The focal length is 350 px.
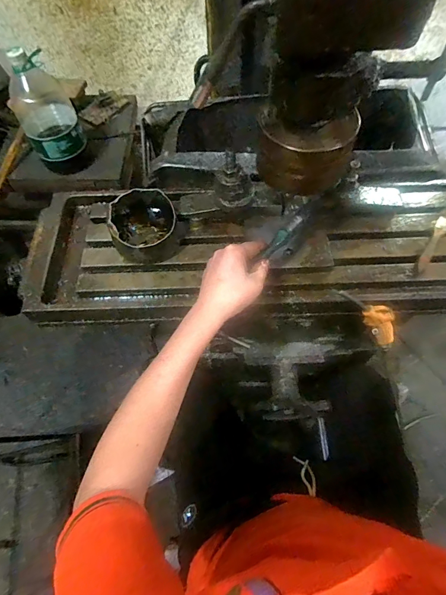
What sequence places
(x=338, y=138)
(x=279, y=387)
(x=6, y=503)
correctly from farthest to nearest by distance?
1. (x=6, y=503)
2. (x=279, y=387)
3. (x=338, y=138)

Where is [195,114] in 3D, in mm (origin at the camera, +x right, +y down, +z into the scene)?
(-60, -395, 749)

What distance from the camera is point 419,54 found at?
1.372m

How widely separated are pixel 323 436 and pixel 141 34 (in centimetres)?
158.7

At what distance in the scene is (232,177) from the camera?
515mm

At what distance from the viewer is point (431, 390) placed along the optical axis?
132.6cm

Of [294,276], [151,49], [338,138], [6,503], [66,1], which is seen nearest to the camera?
[338,138]

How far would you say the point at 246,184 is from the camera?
53.2 cm

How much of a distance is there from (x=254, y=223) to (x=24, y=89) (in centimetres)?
94.0

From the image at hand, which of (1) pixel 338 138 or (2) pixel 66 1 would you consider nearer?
(1) pixel 338 138

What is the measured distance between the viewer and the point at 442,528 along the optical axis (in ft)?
3.831

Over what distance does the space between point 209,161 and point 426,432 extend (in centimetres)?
126.4

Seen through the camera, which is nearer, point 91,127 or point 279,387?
point 279,387

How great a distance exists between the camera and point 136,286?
546 mm

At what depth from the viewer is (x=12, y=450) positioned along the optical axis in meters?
1.208

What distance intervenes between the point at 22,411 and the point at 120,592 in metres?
1.333

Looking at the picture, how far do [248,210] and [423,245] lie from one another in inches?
11.38

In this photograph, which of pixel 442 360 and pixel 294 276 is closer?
pixel 294 276

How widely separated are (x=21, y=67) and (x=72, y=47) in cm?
56.1

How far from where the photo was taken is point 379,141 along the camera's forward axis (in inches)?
32.55

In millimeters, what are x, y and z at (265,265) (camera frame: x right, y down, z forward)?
(54, -41, 439)

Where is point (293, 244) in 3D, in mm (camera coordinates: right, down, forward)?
(112, -85, 550)

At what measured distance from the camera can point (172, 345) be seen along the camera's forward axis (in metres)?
0.382
